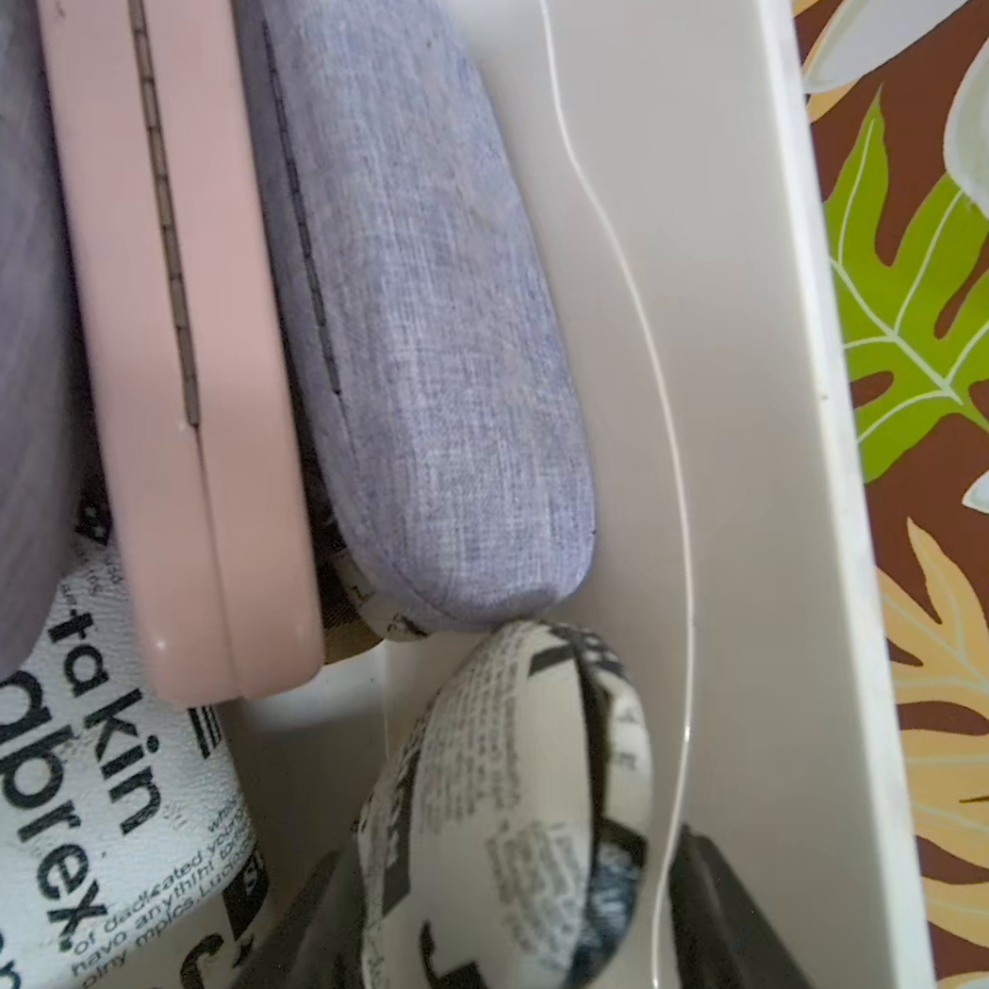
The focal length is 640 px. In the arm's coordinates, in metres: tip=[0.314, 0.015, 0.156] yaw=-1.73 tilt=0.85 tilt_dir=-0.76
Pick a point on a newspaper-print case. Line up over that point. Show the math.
Newspaper-print case: pixel (502, 792)
Going straight down, the gripper lands at: (504, 885)
Error right in the picture ≈ -0.003 m
Error up in the picture ≈ 0.013 m
Picture right, in the arm's axes = (cos(yaw), sin(yaw)) = (cos(-1.73), sin(-1.73)) = (-0.159, -0.987)
Picture up, in the arm's axes = (-sin(yaw), cos(yaw)) = (0.987, -0.159)
Move = error right · picture right + error up · picture up = -0.003 · (-0.159, -0.987) + 0.013 · (0.987, -0.159) = (0.013, 0.001) m
Goal = tip + move = (0.314, 0.015) + (0.013, 0.001) = (0.327, 0.016) m
Distance to move = √(0.013² + 0.001²) = 0.013 m
Lined up before the move (within 0.02 m)? 0.013 < 0.02, so yes
